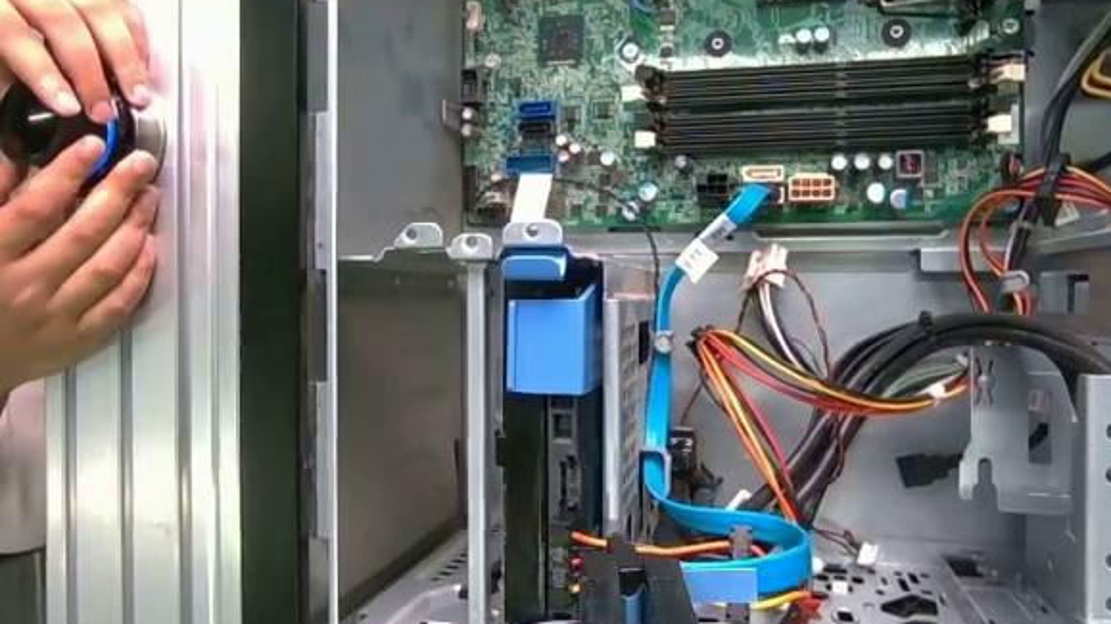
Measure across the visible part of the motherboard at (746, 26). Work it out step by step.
Physical span ≈ 23.9 cm
Edges: (467, 26), (1023, 26)
Span in the image = 1023 - 467 = 556 px
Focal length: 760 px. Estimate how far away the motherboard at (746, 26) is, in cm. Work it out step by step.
Distance = focal length * physical span / span in the image = 760 * 23.9 / 556 = 32.7 cm
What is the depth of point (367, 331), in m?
0.278
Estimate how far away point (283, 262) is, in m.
0.210
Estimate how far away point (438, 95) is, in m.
0.341
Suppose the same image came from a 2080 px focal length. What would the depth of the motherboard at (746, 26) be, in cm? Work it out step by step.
Distance = focal length * physical span / span in the image = 2080 * 23.9 / 556 = 89.4 cm
